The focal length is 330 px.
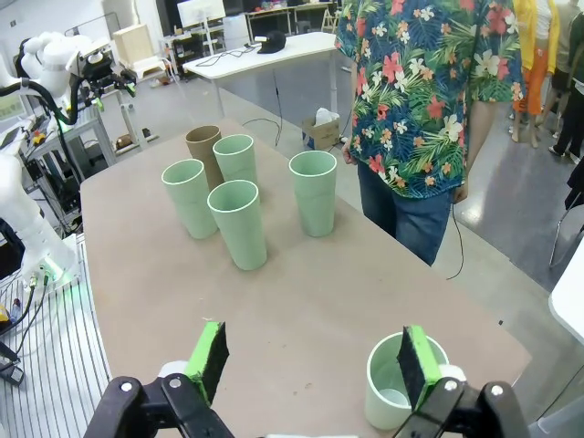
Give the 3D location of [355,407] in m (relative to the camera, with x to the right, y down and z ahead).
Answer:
(0.092, 0.254, 0.419)

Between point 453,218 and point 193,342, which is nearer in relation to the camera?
point 193,342

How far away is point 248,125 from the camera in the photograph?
321.4 cm

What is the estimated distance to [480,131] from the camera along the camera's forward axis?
0.719 meters

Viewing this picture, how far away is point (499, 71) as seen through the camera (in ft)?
1.844

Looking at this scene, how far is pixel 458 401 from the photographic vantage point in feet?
0.260

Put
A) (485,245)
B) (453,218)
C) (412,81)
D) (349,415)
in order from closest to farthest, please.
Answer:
(349,415) < (412,81) < (485,245) < (453,218)

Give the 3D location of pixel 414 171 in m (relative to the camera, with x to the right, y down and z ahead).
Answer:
(0.319, -0.155, 0.796)

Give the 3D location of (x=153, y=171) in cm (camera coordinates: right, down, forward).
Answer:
(-43.8, -19.1, 96.5)

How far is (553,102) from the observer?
233.2cm

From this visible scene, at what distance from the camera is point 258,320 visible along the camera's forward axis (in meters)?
0.546

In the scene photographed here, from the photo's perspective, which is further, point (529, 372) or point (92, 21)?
point (92, 21)

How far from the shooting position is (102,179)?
985 millimetres

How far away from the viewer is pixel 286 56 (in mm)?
1878

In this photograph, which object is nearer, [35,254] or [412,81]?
[412,81]

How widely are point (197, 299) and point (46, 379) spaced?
521 millimetres

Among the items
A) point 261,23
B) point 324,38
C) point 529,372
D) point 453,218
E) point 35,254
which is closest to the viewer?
point 35,254

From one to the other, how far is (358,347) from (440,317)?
0.502ft

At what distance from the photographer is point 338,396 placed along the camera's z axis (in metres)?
0.434

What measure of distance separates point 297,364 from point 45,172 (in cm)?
260.2

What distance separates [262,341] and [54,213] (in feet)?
8.276

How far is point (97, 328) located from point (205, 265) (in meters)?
0.383

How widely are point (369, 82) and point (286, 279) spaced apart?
1.804 ft
